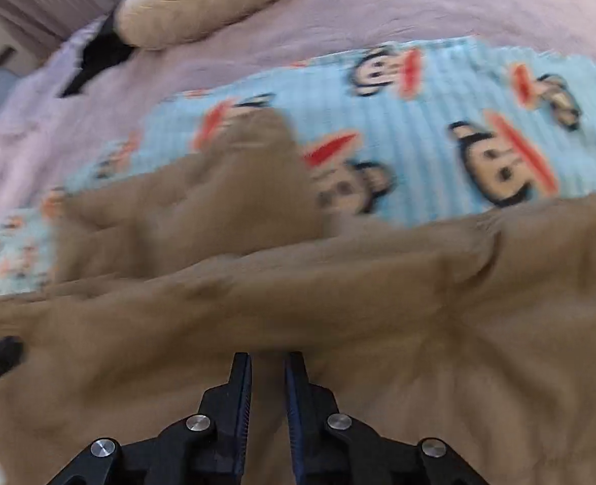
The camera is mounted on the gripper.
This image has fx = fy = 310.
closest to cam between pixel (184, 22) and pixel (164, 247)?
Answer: pixel (164, 247)
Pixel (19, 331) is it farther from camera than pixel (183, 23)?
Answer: No.
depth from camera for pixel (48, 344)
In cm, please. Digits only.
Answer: 12.7
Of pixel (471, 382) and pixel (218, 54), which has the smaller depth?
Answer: pixel (471, 382)
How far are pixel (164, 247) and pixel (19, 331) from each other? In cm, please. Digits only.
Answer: 11.4
